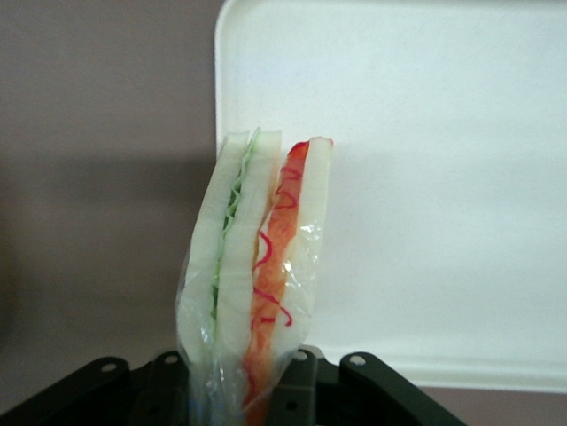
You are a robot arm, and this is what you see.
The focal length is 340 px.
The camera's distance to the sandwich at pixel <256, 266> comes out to 116 mm.
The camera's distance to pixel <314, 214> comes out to 131 mm.
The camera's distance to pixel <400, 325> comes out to 262 mm.
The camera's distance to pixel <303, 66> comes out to 213 mm.
